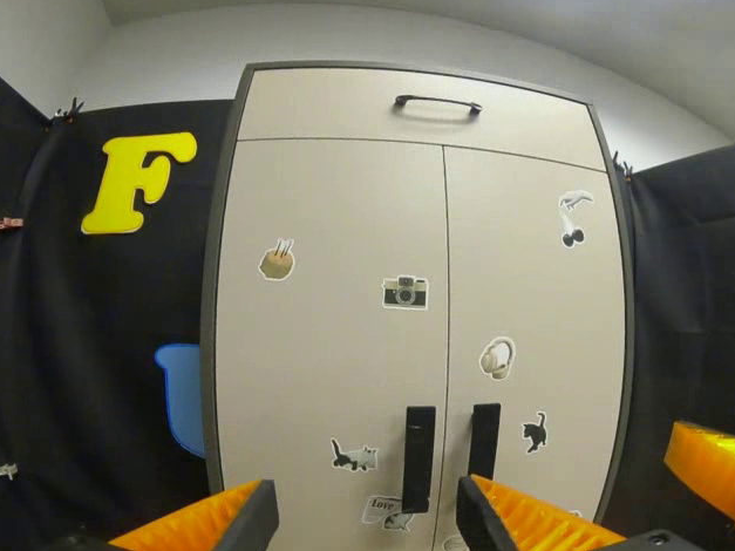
Please tell me whether the curved handle at (437, 102) or the black cat at (536, 432) is farther from the camera. The curved handle.
Under 90 centimetres from the camera, the spot at pixel (543, 163)? (Y/N) Y.
Figure out whether the shoe cabinet at (420, 349) or the spot at pixel (72, 387) is nearer the camera. The shoe cabinet at (420, 349).
What's the z-distance of the spot at pixel (436, 433) from the camera? A rough figure will do. 37 centimetres.
What's the depth to the spot at pixel (267, 183)? A rough figure will do. 42 centimetres.
